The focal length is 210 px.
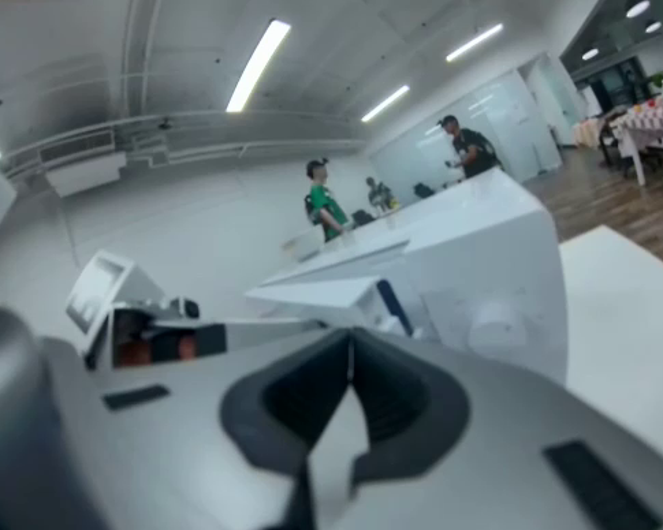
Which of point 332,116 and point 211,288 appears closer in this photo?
point 211,288

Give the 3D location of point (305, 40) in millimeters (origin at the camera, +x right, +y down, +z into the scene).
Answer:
(-496, -3352, 1996)

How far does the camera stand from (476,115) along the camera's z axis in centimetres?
312.0

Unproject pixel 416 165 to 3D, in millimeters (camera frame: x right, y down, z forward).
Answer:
(2214, -2551, 4663)

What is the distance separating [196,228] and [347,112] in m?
4.787

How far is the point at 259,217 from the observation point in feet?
10.980

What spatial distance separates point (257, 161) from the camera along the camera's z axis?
3.483 metres

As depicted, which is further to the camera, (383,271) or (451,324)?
(383,271)

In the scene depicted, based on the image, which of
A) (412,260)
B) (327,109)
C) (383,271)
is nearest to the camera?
(412,260)

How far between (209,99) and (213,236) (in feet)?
7.183

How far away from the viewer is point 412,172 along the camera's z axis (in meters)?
4.823

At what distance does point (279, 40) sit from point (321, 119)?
3430 millimetres

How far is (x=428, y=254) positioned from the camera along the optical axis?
13.3cm

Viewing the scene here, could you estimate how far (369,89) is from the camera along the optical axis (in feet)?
12.374

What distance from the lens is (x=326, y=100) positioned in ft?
12.787

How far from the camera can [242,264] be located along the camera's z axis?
3.063 m

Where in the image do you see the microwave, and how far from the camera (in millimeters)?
(483, 253), 109 millimeters

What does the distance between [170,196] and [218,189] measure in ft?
2.460
